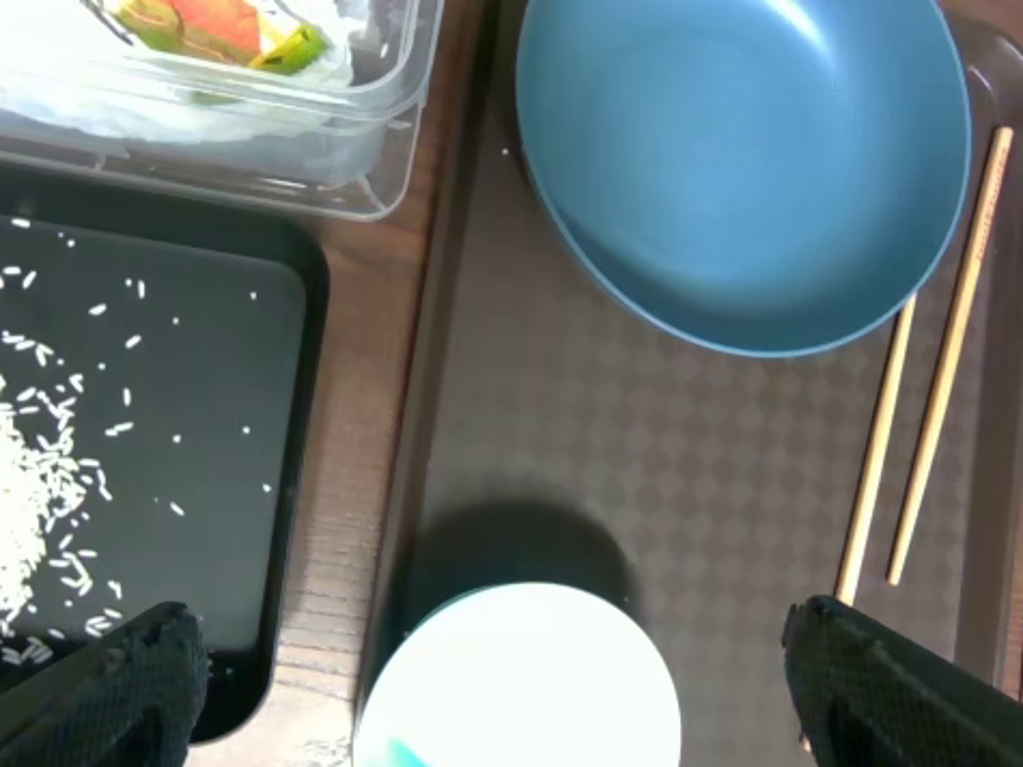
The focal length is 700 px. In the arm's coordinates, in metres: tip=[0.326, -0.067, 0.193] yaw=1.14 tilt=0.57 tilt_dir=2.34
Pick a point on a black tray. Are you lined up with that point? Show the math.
Black tray: pixel (218, 373)
Going straight down, the gripper lands at: (378, 501)
Error right in the picture ≈ -0.064 m
Error up in the picture ≈ 0.051 m
Picture right, in the arm's axes = (cos(yaw), sin(yaw)) = (cos(1.14), sin(1.14)) = (0.418, 0.909)
Picture up, in the arm's axes = (-sin(yaw), cos(yaw)) = (-0.909, 0.418)
Move = error right × picture right + error up × picture up = -0.064 × (0.418, 0.909) + 0.051 × (-0.909, 0.418) = (-0.073, -0.037) m
New position = tip + move = (0.326, -0.067) + (-0.073, -0.037) = (0.253, -0.104) m
Length of the move = √((-0.073)² + (-0.037)²) = 0.082 m
Lined up (within 0.02 m)? 0.082 ≥ 0.02, so no
